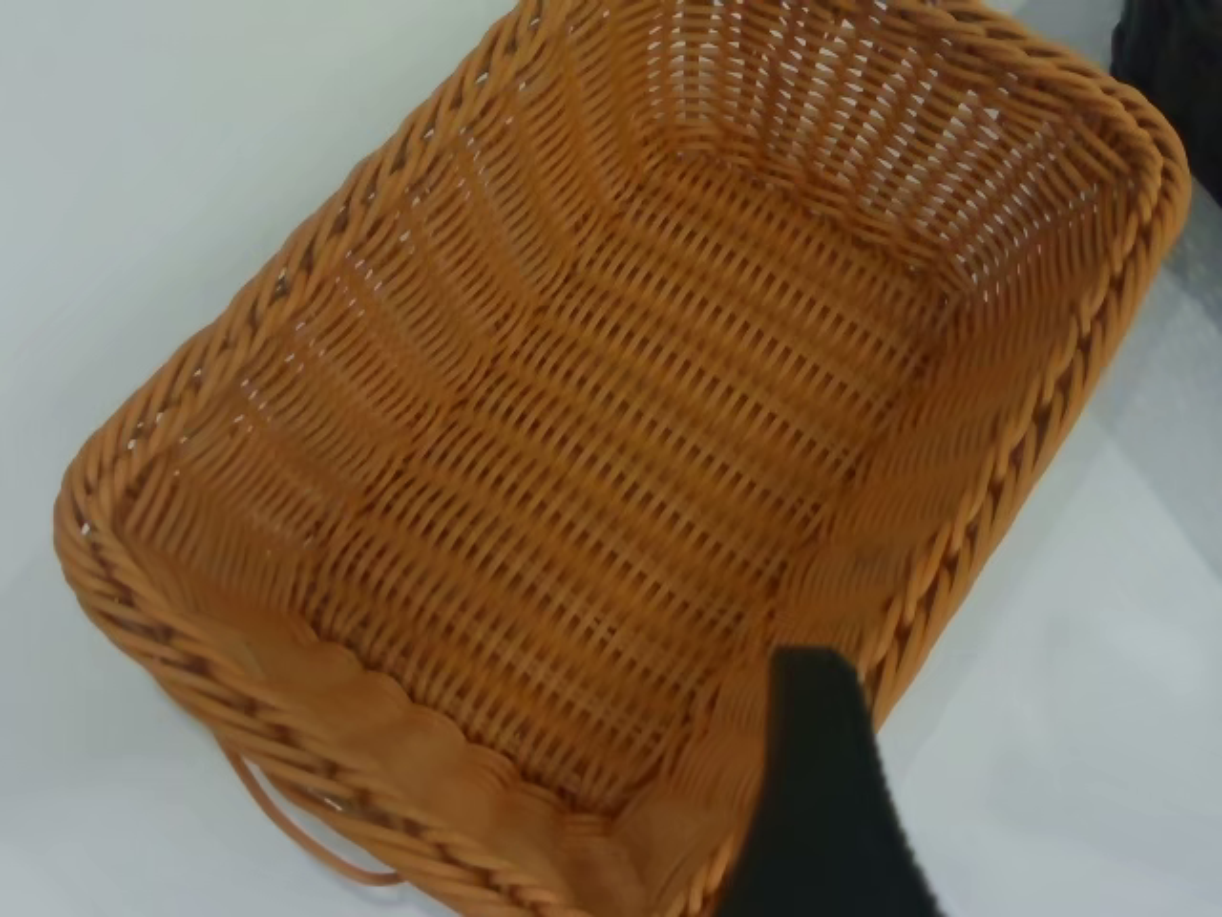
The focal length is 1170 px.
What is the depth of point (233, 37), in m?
0.53
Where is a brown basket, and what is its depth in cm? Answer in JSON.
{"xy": [629, 442], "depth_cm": 43.8}
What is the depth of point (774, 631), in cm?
39.7
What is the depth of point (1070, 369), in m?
0.35
